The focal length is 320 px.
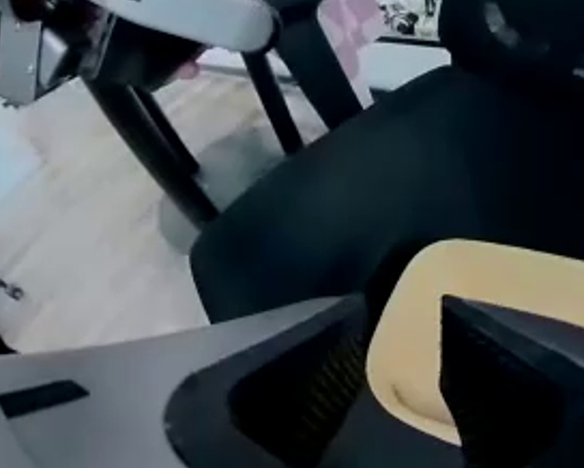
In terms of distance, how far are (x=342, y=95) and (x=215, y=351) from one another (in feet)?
1.12

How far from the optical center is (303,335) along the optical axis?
0.302 ft

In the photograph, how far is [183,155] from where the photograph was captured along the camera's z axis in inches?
45.33

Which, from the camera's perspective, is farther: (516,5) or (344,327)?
(516,5)

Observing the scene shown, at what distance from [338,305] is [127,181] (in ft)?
4.32

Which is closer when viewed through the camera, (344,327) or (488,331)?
(488,331)

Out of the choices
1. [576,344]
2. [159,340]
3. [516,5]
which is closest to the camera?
[576,344]

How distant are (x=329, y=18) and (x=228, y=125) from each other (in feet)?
2.98

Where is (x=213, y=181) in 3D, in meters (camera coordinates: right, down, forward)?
(-0.271, -0.171, 1.137)

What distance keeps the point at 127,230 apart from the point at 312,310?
1122 millimetres

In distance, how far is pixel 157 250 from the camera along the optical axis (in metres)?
0.99

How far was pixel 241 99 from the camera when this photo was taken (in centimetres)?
137.6

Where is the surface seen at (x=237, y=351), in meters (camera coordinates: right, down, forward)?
(-0.013, 0.028, 0.081)

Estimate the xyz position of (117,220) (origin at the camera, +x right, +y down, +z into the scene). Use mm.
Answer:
(-605, -23, 1142)

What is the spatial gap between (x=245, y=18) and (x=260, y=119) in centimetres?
116.3

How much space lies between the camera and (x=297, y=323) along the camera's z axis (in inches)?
3.81

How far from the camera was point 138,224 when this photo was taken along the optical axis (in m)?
1.08

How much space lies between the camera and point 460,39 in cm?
32.5

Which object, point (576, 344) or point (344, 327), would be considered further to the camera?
point (344, 327)

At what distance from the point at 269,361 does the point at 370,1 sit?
673 mm

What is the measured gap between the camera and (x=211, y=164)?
118.8 centimetres

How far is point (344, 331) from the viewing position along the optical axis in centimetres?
10.6

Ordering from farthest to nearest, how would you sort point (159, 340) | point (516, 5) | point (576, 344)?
point (516, 5)
point (159, 340)
point (576, 344)
